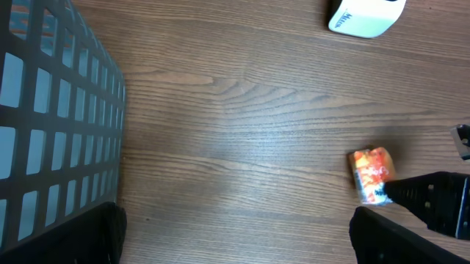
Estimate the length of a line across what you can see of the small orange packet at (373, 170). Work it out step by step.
True span ≈ 7.9 cm
Edges: (368, 150), (381, 204)
Apparent span = √((381 - 368)² + (204 - 150)²) = 56 px
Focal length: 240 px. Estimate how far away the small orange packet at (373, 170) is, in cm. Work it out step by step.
Distance = focal length · true span / apparent span = 240 · 7.9 / 56 = 33.9 cm
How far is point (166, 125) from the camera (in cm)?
35.4
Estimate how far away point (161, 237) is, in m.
0.344
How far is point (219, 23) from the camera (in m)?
0.372
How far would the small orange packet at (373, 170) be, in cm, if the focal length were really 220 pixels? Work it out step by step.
Distance = focal length · true span / apparent span = 220 · 7.9 / 56 = 31.0 cm
